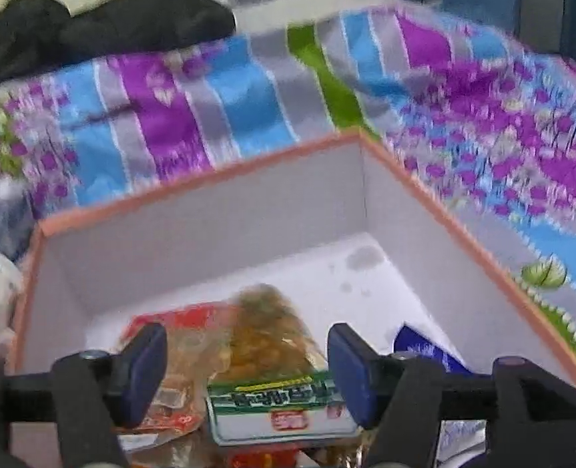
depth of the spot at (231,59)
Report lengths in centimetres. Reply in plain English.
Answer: The spot at (231,59) is at a depth of 69.1 cm.
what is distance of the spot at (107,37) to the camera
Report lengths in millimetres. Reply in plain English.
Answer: The spot at (107,37) is at a depth of 787 mm.
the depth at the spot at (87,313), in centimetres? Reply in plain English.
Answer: Relative to the camera, the spot at (87,313) sits at a depth of 45.9 cm.
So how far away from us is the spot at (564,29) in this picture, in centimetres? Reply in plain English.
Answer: The distance from the camera to the spot at (564,29) is 191.1 cm.
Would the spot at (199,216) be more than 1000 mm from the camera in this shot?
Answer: nope
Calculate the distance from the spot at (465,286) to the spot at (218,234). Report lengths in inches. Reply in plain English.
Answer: A straight line from the spot at (465,286) to the spot at (218,234) would be 9.1 in long.
